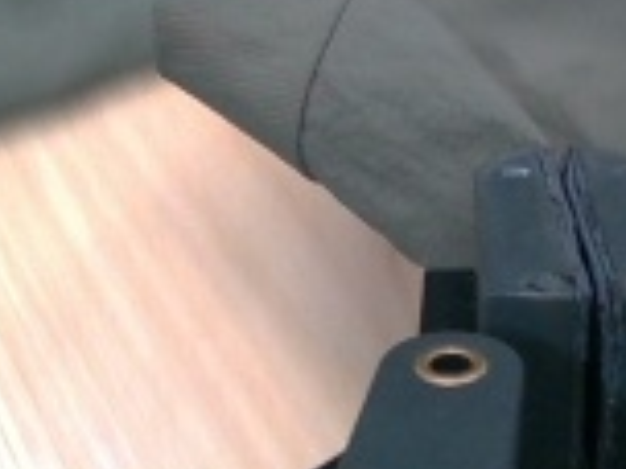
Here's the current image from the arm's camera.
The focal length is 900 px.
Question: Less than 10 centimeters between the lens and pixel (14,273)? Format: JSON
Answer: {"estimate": false}

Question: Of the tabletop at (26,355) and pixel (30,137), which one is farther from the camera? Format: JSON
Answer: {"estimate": "pixel (30,137)"}

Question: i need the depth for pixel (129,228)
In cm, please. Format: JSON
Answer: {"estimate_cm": 20.5}

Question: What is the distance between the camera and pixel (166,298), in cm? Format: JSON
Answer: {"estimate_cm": 19.3}

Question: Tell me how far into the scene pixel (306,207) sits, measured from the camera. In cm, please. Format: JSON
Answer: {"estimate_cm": 19.1}

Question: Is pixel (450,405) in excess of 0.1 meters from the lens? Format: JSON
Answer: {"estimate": false}

